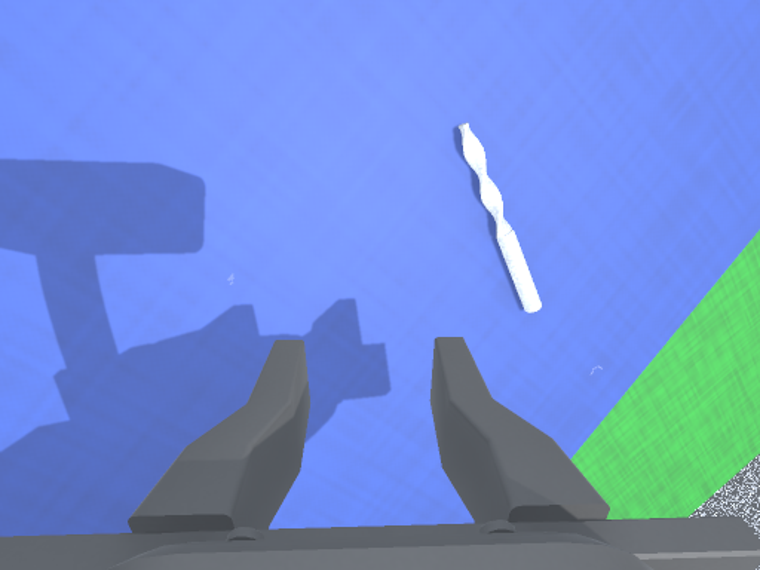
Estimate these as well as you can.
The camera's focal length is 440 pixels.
Please give the horizontal and the vertical move that line up the jaws with pixel (346, 95).

left 7 mm; up 57 mm

Please give the horizontal and the vertical move that line up the jaws with the drill bit @ (503, 229).

right 52 mm; up 11 mm

160 mm forward along the gripper axis — would that still leave it short of pixel (500, 275)? Reply YES or NO.

NO

